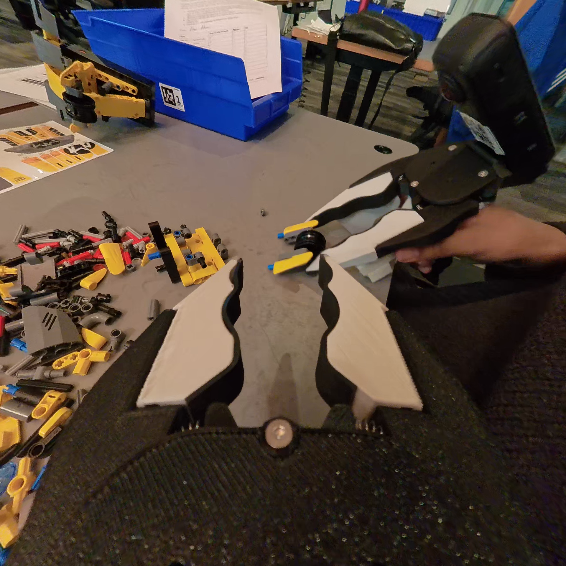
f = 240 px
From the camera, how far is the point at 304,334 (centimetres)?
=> I'd estimate 19.7 centimetres.
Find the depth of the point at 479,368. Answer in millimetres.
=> Looks like 175 millimetres.
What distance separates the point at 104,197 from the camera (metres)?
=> That's 0.265 metres.
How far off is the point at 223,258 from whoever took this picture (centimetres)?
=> That's 23.1 centimetres.
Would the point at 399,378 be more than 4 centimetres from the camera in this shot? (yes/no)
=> yes
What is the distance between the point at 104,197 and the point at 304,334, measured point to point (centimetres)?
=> About 26.7 centimetres.
